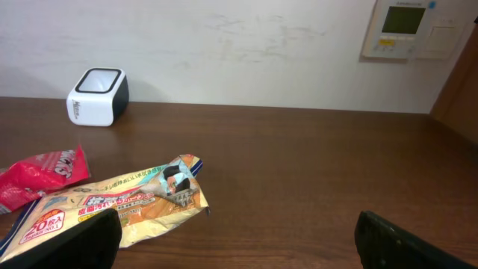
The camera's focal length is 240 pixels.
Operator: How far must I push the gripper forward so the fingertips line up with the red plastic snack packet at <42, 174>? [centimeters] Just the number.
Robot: 17.1
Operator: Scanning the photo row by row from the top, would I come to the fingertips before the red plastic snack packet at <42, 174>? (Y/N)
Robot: N.
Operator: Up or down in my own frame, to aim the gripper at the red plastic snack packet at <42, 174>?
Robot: down
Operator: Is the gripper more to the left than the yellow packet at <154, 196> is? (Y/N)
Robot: N.
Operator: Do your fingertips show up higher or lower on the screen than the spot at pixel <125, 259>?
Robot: Higher.
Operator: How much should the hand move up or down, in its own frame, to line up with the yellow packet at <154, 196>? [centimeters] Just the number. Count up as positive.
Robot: -10.2
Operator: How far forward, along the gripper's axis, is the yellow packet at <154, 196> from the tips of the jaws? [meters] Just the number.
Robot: 0.140
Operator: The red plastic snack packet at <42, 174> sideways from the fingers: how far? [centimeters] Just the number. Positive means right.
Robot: -23.7
